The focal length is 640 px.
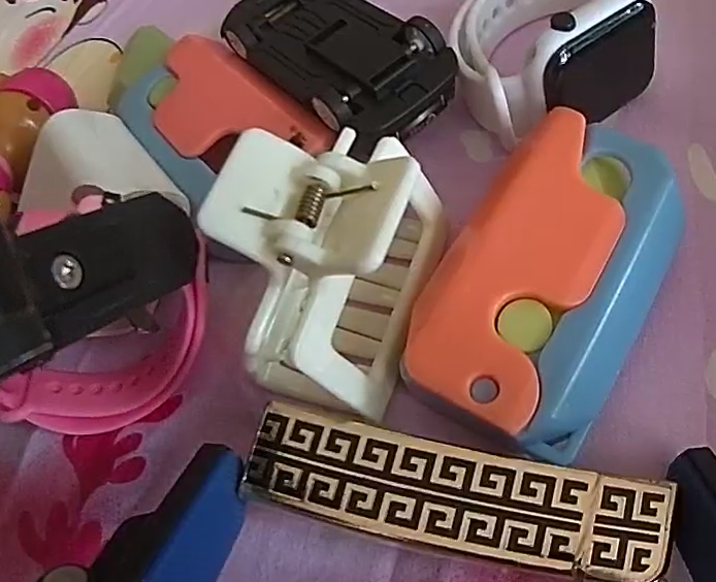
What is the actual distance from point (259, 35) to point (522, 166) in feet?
0.275

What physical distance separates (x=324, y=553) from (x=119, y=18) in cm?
20.0

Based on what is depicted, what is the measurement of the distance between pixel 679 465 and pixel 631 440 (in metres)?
0.015

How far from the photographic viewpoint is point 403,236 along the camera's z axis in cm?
13.6

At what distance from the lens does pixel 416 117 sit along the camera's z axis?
0.143 metres

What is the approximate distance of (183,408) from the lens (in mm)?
142

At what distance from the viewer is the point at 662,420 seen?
114 millimetres

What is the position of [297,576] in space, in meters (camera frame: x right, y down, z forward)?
(-0.014, 0.058, 0.120)

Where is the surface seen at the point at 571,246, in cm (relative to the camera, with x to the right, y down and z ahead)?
(4.1, -0.9, 11.7)

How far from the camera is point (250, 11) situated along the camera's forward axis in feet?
0.555

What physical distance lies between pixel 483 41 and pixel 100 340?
5.00 inches

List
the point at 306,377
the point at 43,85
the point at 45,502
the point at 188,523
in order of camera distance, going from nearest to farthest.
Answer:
the point at 188,523
the point at 306,377
the point at 45,502
the point at 43,85

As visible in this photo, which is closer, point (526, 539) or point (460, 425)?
point (526, 539)

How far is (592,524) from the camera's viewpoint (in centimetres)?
9.7

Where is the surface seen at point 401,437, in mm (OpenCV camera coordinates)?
(8, 27, 114)

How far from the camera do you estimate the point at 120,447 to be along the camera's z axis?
0.466ft

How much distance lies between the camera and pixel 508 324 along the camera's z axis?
0.116m

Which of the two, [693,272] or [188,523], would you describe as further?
[693,272]

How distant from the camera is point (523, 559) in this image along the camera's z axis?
9.8 cm

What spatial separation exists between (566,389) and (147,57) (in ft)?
0.517

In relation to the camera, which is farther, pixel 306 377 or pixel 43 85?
pixel 43 85

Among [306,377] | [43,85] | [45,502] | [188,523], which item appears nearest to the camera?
[188,523]

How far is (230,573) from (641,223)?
0.111 meters
